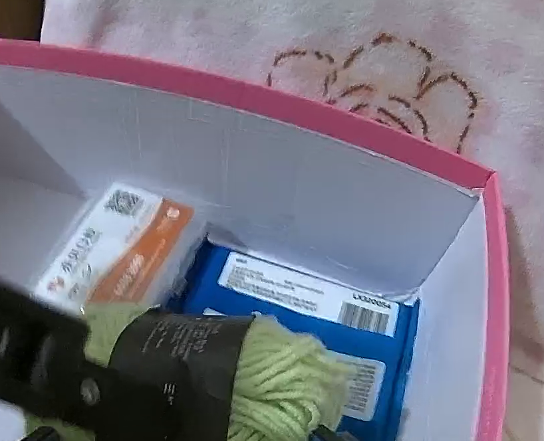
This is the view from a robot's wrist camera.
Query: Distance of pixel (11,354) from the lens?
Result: ~0.070 metres
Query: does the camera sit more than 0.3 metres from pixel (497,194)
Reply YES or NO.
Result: NO
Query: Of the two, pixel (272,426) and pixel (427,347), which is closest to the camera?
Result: pixel (272,426)
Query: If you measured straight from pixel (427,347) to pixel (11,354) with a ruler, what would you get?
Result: ~0.185 metres
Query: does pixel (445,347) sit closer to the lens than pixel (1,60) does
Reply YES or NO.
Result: YES
